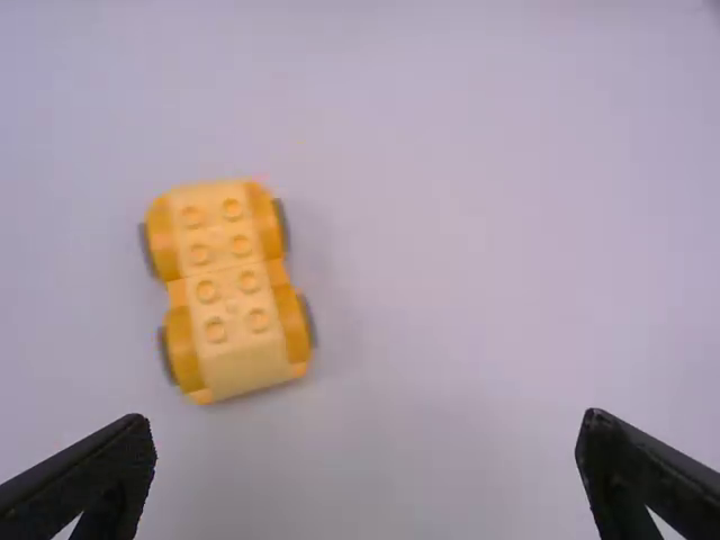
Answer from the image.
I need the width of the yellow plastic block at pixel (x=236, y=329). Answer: Around 4.8 cm across.
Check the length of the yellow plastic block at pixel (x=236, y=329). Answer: Best guess, 8.6 cm.
